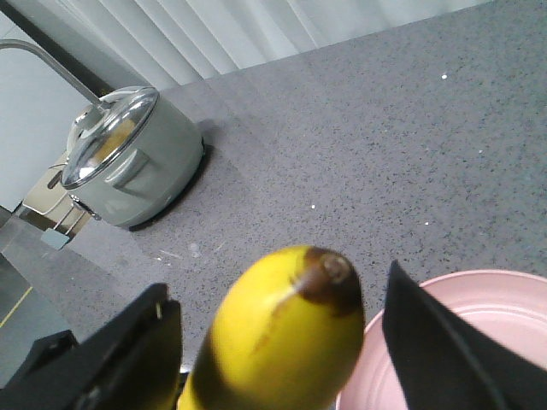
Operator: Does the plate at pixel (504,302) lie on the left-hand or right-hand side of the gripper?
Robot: right
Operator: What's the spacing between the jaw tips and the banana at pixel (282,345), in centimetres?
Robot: 2.2 centimetres
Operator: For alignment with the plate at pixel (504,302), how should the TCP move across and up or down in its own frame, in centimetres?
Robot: right: 16.3 centimetres, then down: 10.7 centimetres
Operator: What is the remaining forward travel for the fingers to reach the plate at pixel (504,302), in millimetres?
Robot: 160 millimetres
